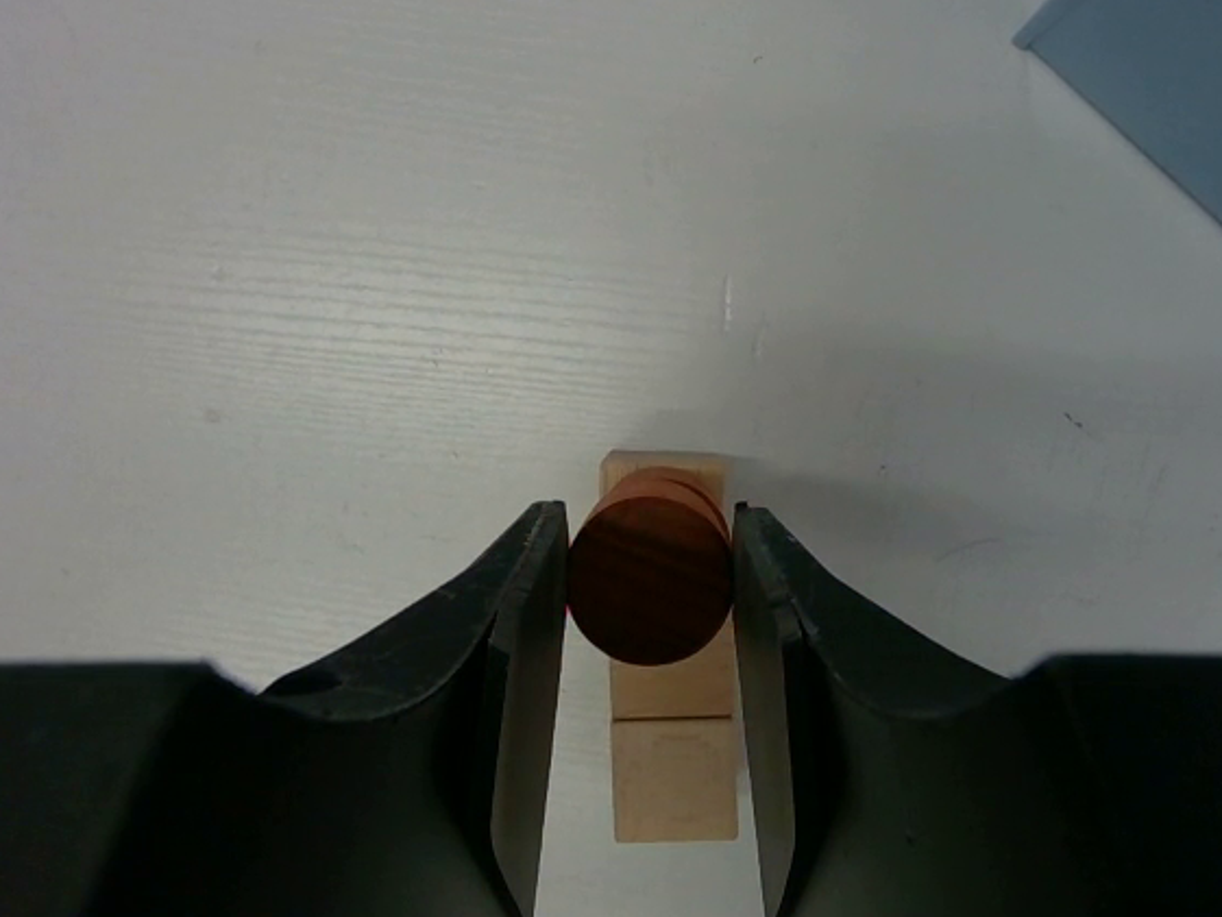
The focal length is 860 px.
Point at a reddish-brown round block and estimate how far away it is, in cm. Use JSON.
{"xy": [648, 558], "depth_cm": 13.8}
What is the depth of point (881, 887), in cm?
6.2
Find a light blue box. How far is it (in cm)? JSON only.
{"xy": [1201, 27], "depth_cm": 17.8}
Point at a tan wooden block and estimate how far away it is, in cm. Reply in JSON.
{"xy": [671, 765], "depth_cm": 20.3}
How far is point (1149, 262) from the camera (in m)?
0.23
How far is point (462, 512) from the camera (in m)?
0.23
